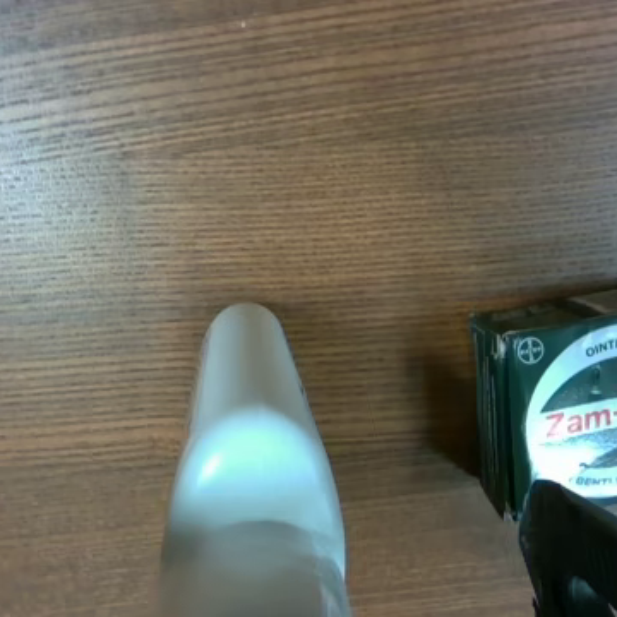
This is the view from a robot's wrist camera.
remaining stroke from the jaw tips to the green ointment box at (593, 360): 7 cm
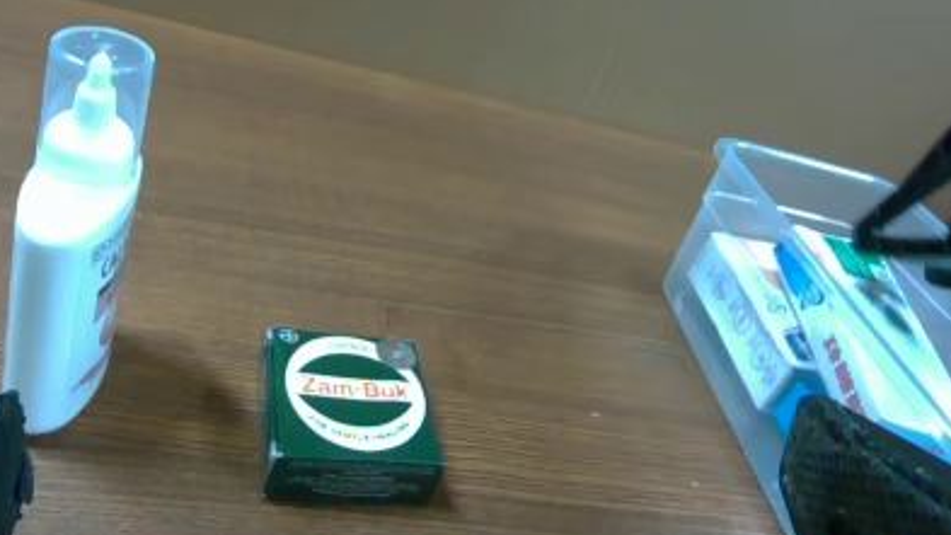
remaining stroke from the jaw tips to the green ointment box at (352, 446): 13 cm
